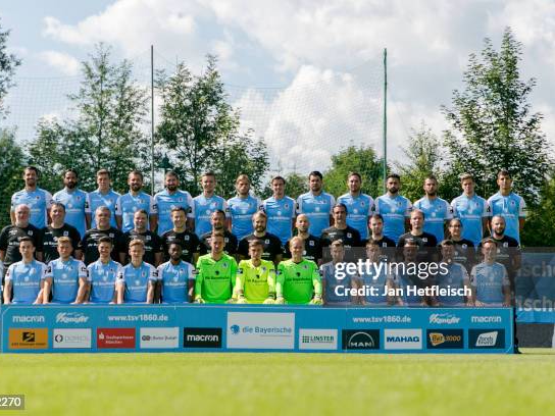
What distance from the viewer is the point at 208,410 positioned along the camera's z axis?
4.78 metres

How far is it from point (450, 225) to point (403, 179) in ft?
60.5

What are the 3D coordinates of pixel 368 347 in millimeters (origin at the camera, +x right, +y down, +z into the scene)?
(1301, 1985, 11792)

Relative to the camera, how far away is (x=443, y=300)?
1280 centimetres

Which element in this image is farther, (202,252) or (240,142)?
(240,142)

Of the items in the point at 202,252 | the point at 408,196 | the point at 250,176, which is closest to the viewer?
the point at 202,252

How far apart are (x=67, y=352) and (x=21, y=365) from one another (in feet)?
7.74

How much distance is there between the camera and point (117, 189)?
2534cm

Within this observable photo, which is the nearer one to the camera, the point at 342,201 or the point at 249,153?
the point at 342,201

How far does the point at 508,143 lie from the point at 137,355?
63.0ft

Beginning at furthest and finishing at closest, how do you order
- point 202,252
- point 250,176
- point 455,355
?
point 250,176 > point 202,252 > point 455,355

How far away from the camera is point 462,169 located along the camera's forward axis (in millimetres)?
27053

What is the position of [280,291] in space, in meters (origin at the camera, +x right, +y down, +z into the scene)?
(0.04, 1.26, 12.56)

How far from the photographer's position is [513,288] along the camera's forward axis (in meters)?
13.5

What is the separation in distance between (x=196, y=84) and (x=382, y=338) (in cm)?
1708

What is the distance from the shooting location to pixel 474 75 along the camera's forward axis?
93.3 ft

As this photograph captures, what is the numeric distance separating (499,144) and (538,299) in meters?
11.1

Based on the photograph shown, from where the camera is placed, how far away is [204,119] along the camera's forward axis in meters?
26.5

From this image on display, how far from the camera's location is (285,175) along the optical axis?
2410 centimetres

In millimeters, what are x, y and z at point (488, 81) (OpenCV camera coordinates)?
(7149, -4311, 28131)

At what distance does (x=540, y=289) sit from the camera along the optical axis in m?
17.1

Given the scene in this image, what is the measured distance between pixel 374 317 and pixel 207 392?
6.38 meters
